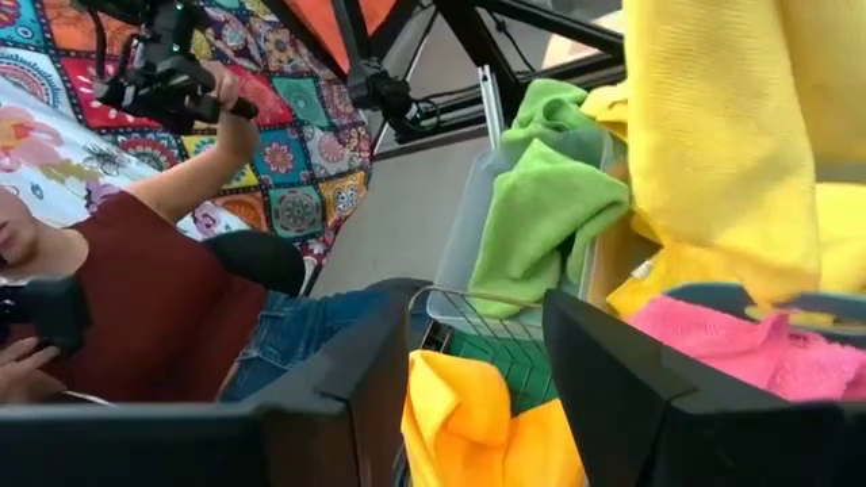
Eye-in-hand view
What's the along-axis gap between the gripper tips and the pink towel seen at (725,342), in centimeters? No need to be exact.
13
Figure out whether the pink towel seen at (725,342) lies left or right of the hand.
right
